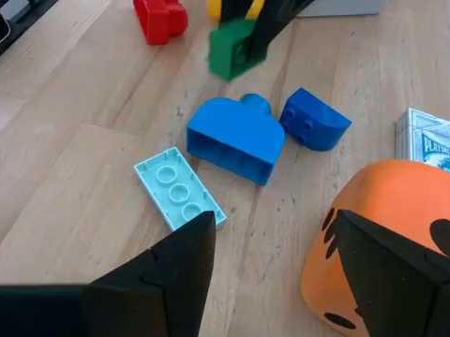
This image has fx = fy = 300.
Operator: Please say whether the green block near column 230, row 62 lies to the right of the robot's hand. (yes/no)
Robot: No.
Operator: if the hand moves 5 cm straight ahead, does it still fall short of the orange dotted die near column 403, row 193
(yes/no)
Robot: No.
Operator: Using the camera on my hand, how far up or down is the green block near column 230, row 62 from where I point in cm?
Robot: 5.2 cm up.
Operator: Identify whether the blue block near column 178, row 192 is left or right of the gripper in the image.
Robot: For the blue block near column 178, row 192, it's left.
Operator: Along the approach vector, what's the offset from the TCP to the blue block near column 178, row 192 in cm?
Robot: Around 8.2 cm forward.
Operator: What distance along the pointing axis separates the jaws from the green block near column 230, row 62 in cm?
Robot: Looks like 12.1 cm.
Operator: How far must I translate sideways so my jaws align with the orange dotted die near column 403, row 193 in cm?
Robot: 6.3 cm right or so.
